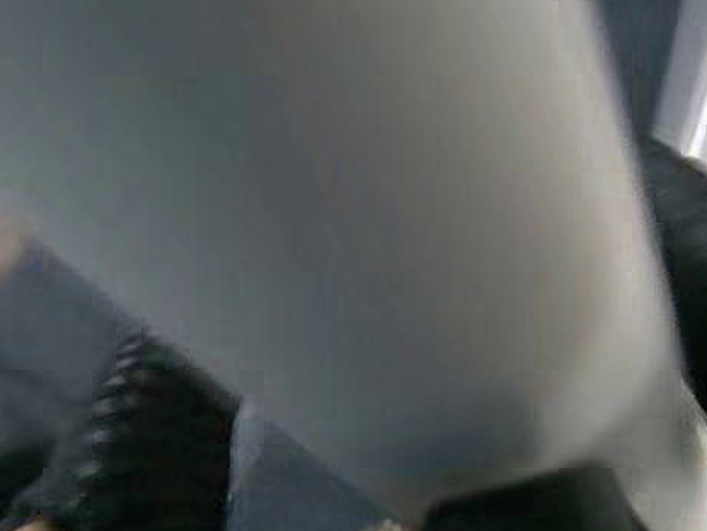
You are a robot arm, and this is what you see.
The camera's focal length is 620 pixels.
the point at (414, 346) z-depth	2.1 in
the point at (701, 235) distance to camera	2.9 in
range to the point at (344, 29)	1.5 in
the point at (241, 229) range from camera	1.8 in
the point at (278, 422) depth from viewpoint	2.6 in
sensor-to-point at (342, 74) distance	1.5 in
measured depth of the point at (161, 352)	3.2 in
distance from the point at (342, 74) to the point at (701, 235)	2.1 in
